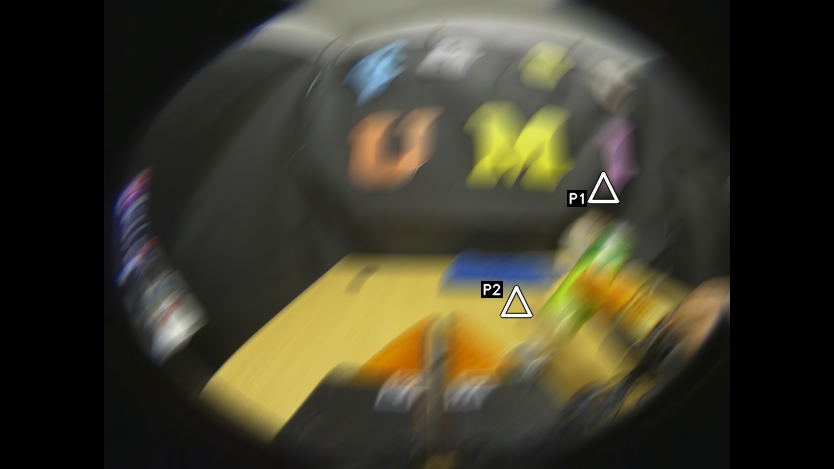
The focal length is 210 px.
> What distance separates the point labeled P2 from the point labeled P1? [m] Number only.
0.641
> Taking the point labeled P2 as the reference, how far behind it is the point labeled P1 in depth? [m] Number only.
0.102
